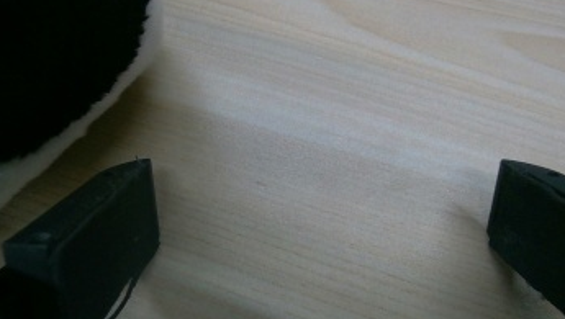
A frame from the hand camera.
Query: From the camera's viewpoint, is the bare tabletop at pixel (370, 100) closer in than the spot at pixel (511, 193)? Answer yes or no.
Result: No
Query: From the camera's viewpoint, is the spot at pixel (461, 293) closer in than the spot at pixel (105, 218)? Answer yes or no.
Result: No
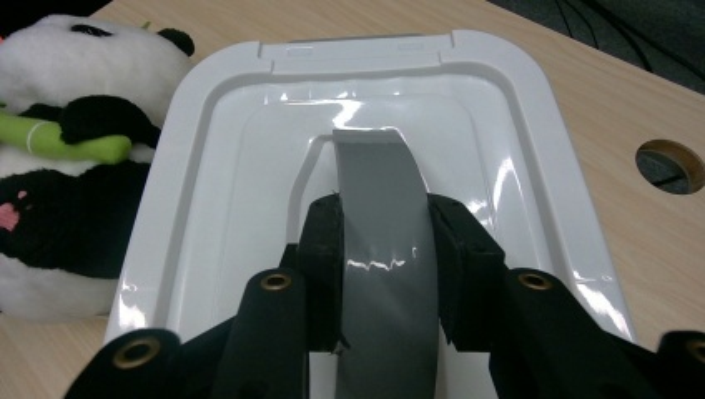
Query: From the camera's viewpoint, is the grey handle at pixel (383, 216) closer in than the lid at pixel (514, 125)? Answer yes or no.
Result: Yes
Query: From the camera's viewpoint, is the spot at pixel (137, 285) closer in than the spot at pixel (394, 145)? Answer yes or no.
Result: No
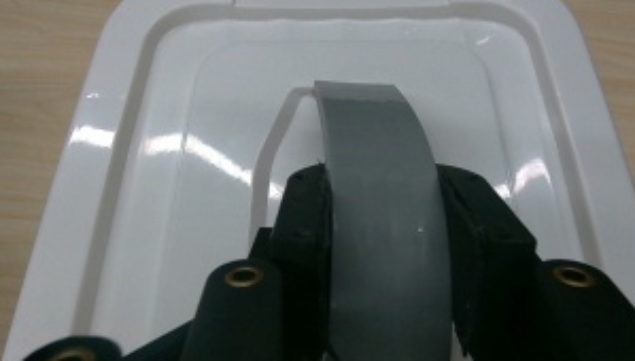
Query: From the camera's viewpoint, is the lid at pixel (158, 173) closer in than the spot at pixel (243, 283)? Answer yes or no.
Result: No
Query: From the camera's viewpoint, is the spot at pixel (627, 75) closer in than the spot at pixel (255, 198)? Answer yes or no.
Result: No
